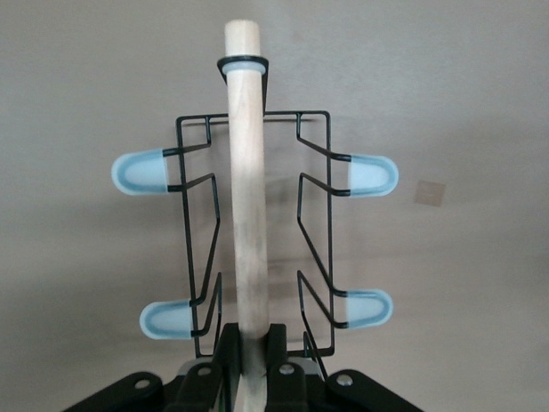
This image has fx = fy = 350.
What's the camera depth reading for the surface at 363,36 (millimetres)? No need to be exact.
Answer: Estimated at 321 mm.
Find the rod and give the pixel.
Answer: 246,210
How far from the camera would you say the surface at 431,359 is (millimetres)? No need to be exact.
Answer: Approximately 384 mm.
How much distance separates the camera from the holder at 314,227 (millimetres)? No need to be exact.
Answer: The depth is 351 mm.
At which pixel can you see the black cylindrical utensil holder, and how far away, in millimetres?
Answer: I can't find the black cylindrical utensil holder in this picture.
